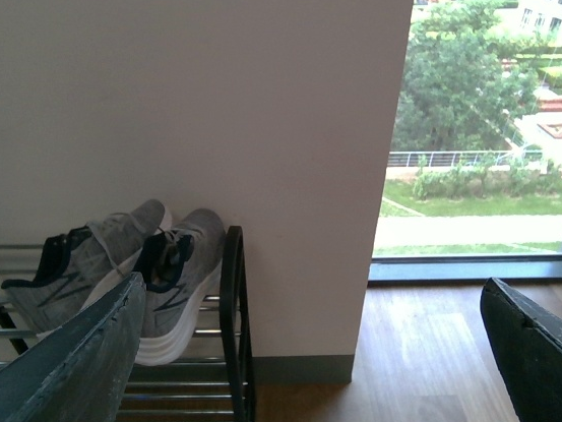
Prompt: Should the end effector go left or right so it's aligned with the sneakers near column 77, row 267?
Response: Left, I think.

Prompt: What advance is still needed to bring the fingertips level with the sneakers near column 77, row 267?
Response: Around 281 mm forward.

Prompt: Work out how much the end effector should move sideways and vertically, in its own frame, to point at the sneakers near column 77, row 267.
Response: Move 241 mm left and 231 mm down.

